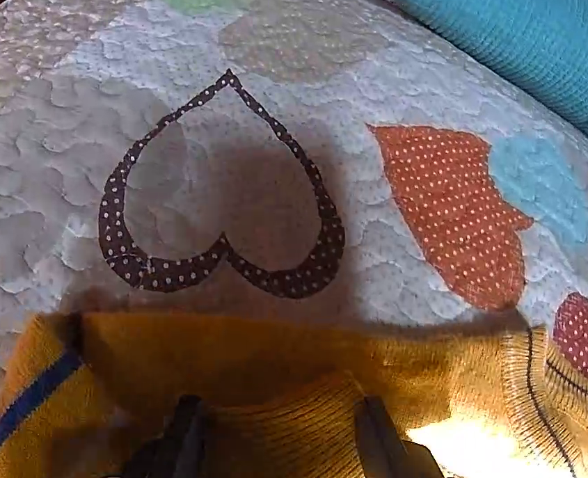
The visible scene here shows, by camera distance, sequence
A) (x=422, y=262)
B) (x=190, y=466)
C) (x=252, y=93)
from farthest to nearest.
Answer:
(x=252, y=93), (x=422, y=262), (x=190, y=466)

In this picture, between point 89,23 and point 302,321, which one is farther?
point 89,23

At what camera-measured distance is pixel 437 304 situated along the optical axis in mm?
171

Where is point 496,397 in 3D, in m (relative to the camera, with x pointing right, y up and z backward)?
(0.075, -0.056, -0.136)

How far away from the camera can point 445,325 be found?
0.165 metres

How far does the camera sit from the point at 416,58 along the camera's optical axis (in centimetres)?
27.2

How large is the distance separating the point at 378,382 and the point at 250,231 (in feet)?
0.256

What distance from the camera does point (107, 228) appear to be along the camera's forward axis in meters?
0.154

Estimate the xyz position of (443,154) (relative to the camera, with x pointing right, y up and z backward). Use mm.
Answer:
(83, 49, -225)

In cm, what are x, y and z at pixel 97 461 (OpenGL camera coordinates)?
(-5.2, -5.8, -9.4)

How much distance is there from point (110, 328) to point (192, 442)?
45 millimetres

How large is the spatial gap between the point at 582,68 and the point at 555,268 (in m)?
0.185

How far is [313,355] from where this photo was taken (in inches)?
5.06

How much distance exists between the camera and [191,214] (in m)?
0.169

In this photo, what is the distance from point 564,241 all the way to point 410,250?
0.367 ft

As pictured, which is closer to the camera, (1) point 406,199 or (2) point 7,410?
(2) point 7,410

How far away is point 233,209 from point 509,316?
0.132m

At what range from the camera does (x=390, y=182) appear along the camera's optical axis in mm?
206

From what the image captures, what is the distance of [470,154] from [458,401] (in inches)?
5.98

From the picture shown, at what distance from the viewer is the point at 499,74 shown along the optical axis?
302 mm

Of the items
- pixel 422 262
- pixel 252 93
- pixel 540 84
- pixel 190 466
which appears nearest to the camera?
pixel 190 466

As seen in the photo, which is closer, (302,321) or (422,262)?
(302,321)

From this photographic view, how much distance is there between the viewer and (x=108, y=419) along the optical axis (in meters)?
0.102
